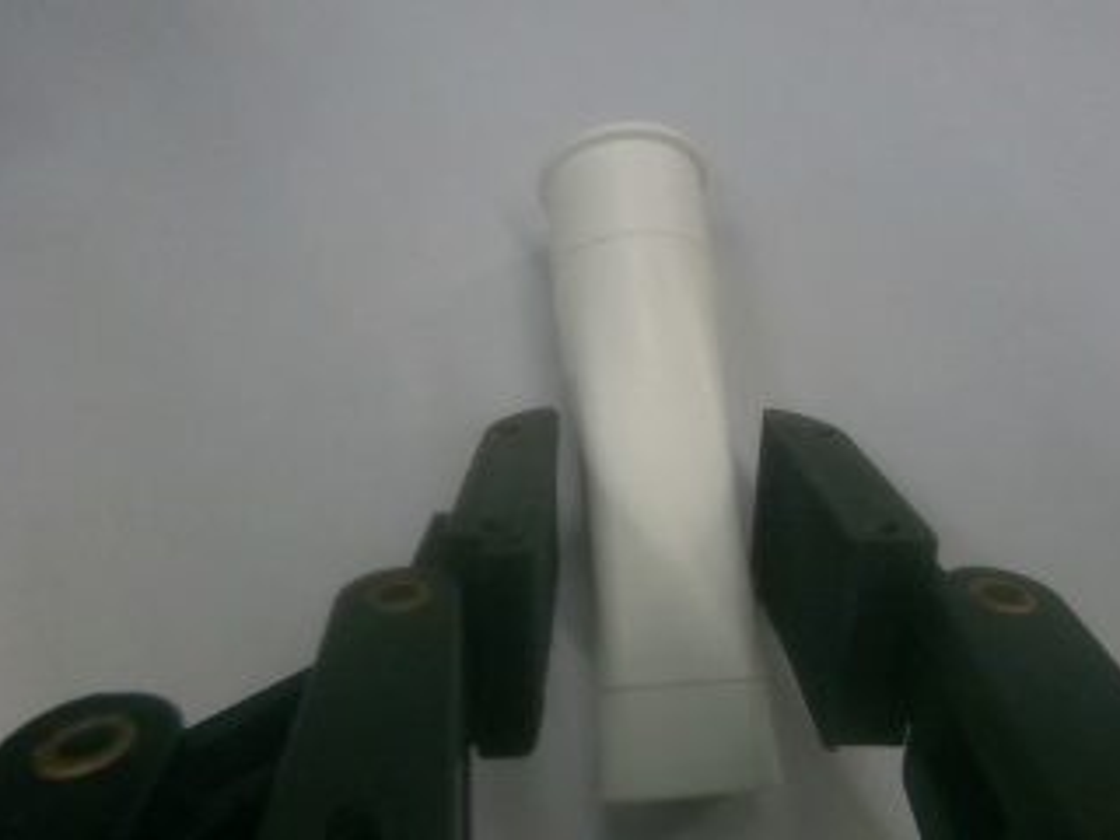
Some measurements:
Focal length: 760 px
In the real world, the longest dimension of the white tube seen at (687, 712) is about 0.089 metres.
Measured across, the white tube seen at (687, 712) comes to 0.018 metres.
